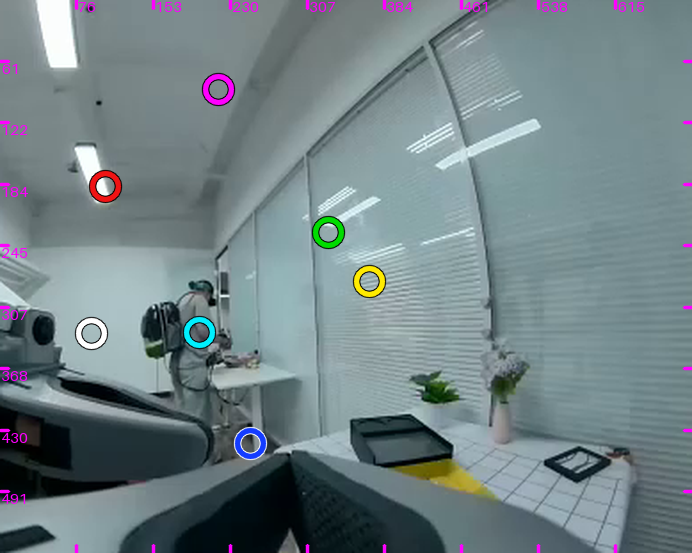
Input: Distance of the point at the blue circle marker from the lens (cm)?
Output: 219cm
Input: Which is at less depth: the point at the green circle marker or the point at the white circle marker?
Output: the point at the green circle marker
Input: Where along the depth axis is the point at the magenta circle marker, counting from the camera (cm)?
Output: 240cm
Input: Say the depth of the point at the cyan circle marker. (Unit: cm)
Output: 190cm
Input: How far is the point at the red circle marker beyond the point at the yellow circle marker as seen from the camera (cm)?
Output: 110cm
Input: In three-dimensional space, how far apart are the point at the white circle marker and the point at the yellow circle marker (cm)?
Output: 430cm
